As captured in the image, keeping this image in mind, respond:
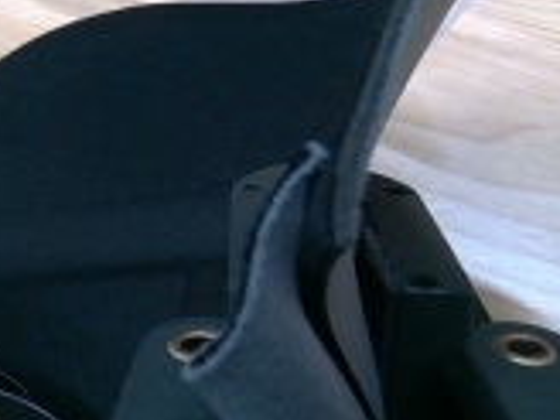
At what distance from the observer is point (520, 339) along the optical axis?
7.7 cm

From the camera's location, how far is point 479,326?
7.9 centimetres

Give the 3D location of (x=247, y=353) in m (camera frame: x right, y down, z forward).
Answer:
(-0.003, 0.012, 0.061)

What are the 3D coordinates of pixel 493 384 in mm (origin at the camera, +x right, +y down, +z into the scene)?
(20, 16, 71)

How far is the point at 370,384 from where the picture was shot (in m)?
0.080

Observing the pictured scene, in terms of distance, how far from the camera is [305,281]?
0.244ft

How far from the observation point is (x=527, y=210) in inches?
8.98

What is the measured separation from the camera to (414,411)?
0.264 ft

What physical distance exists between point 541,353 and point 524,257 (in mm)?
151

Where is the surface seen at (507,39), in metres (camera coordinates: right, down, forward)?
(0.082, -0.062, 0.271)

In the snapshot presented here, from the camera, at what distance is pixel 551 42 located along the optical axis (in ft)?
0.862

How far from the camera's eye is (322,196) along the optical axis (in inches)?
3.10

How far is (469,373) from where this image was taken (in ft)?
0.243

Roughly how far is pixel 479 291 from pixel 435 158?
5.2cm
